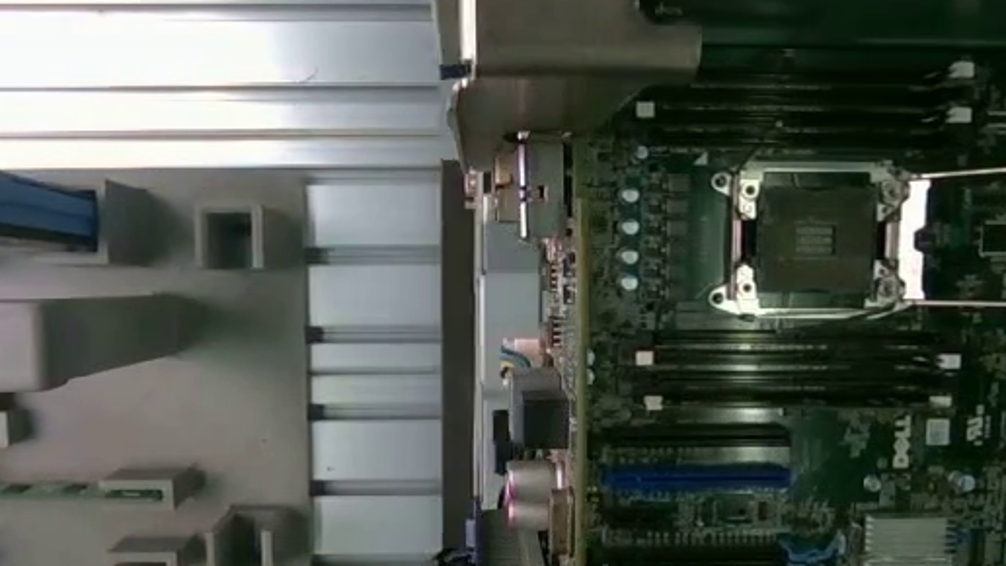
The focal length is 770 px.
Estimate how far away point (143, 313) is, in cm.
34.1
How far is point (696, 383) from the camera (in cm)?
37.4
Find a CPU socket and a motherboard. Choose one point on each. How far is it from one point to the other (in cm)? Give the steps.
CPU socket: pixel (815, 223), depth ~ 36.8 cm
Motherboard: pixel (823, 307), depth ~ 37.3 cm
Difference across the image ~ 4.1 cm
Depth difference = 37.3 - 36.8 = 0.5 cm
Total distance = sqrt(difference across the image**2 + depth difference**2) = sqrt(4.1**2 + 0.5**2) = 4.1 cm
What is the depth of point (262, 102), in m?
0.378
